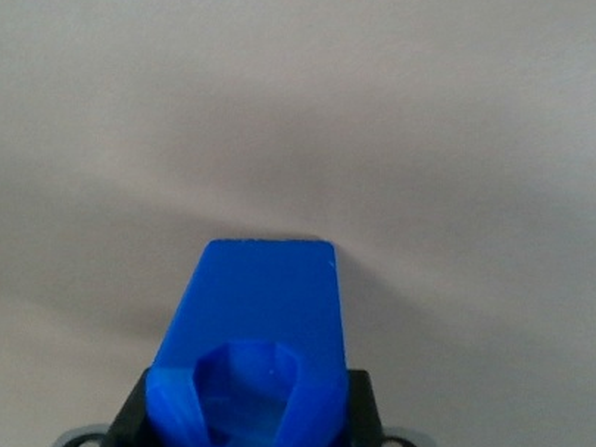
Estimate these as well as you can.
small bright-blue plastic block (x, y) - (249, 390)
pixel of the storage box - not in the image
